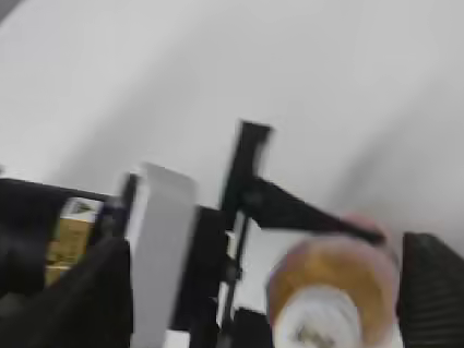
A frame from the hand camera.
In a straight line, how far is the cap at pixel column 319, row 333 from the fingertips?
87 millimeters.
